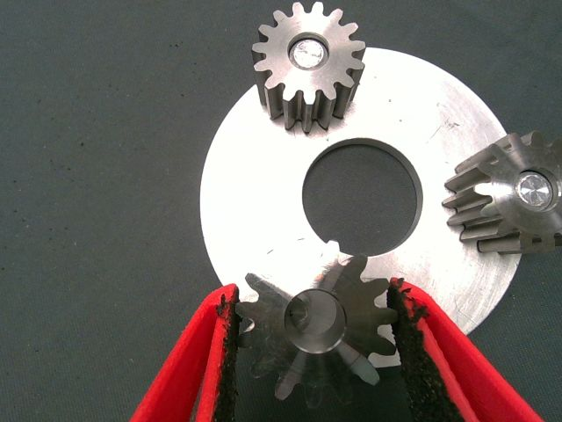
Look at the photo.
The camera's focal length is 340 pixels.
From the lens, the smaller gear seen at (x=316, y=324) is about 8.7 cm away.
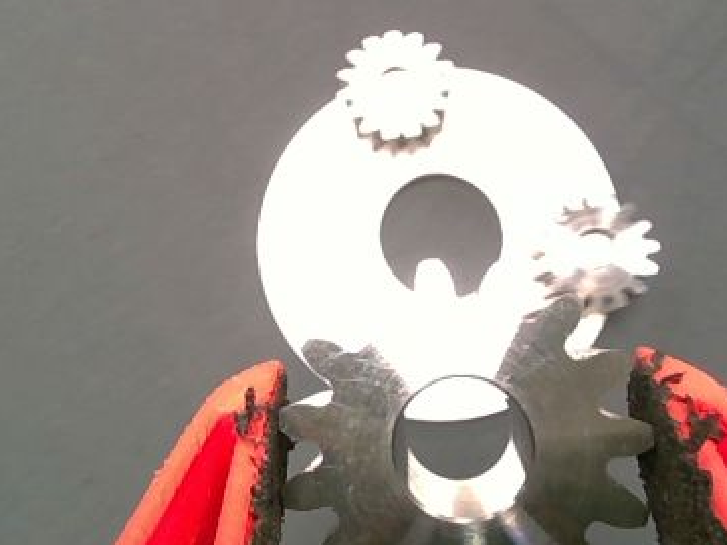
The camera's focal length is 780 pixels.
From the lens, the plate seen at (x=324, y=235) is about 30.1 cm away.
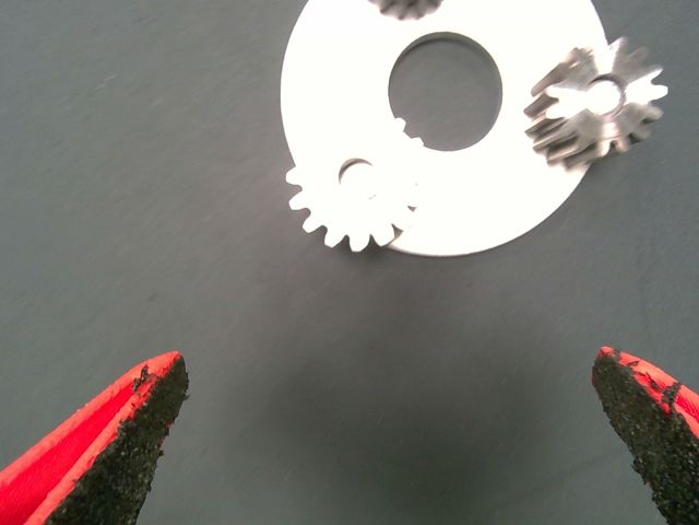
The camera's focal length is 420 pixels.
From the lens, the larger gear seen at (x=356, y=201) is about 15.7 cm away.
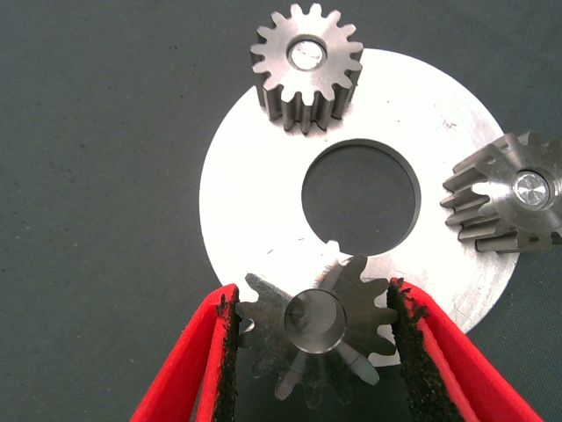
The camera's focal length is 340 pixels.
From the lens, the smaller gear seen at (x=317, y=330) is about 8.8 cm away.
